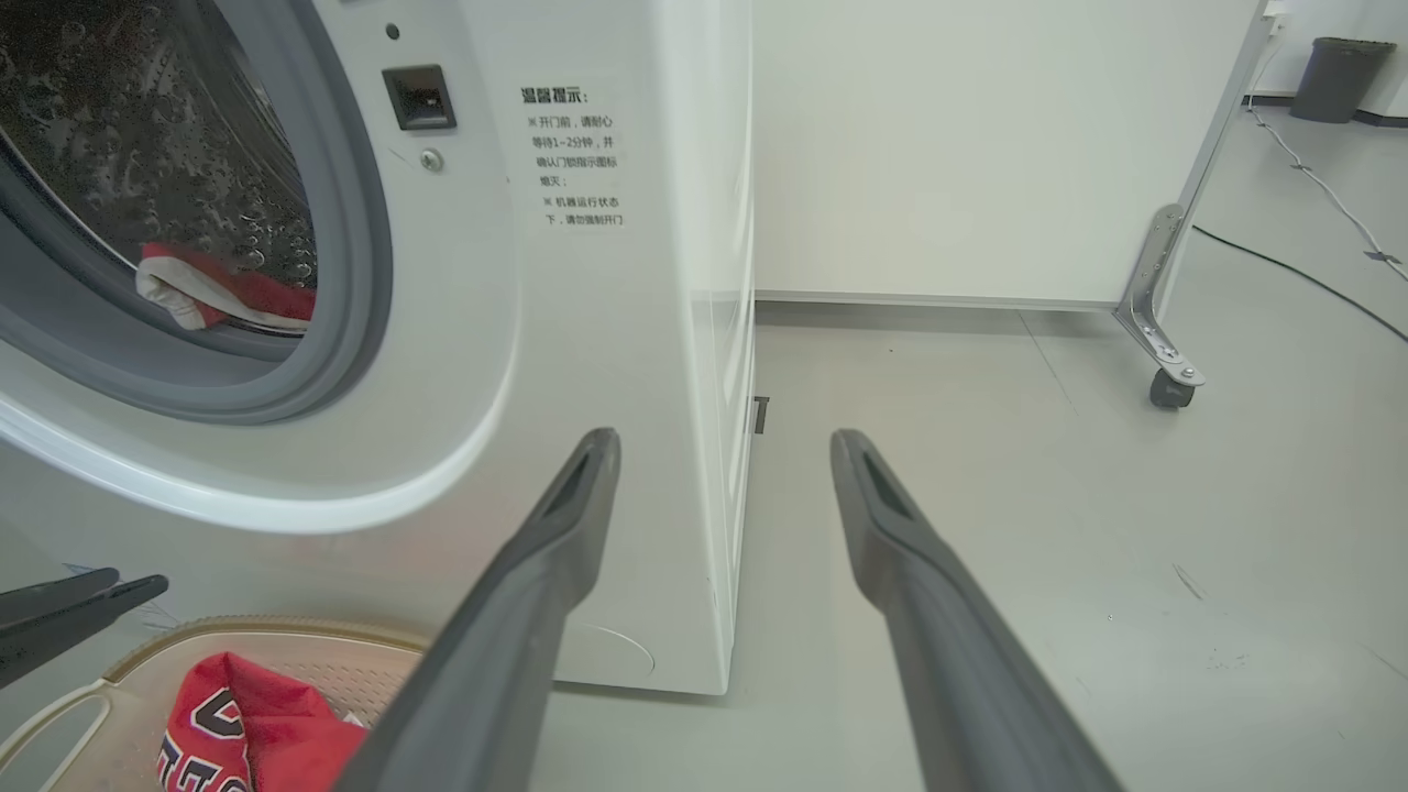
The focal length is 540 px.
Can you tell how far the slanted metal leg is from the camera? I need it in centimeters. Answer: 72.5 cm
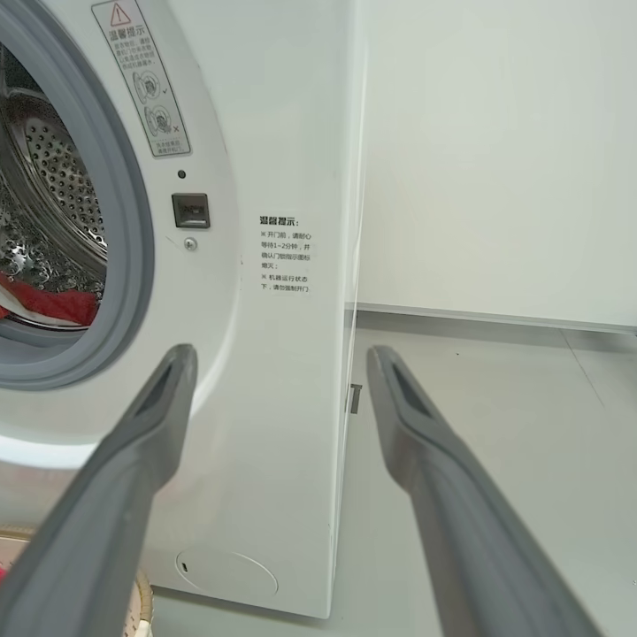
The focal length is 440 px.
Can you tell how far the printed notice @ (286,240) is from the camera? I need it in centimeters. Answer: 24.3 cm
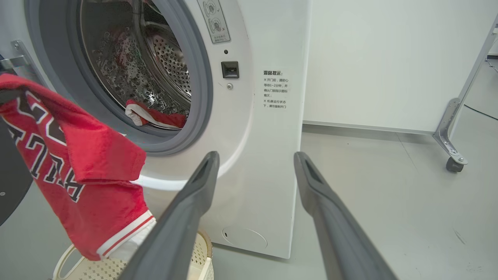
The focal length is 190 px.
Can you tell how far the caster is from the camera? I need it in centimeters. Answer: 68.0 cm
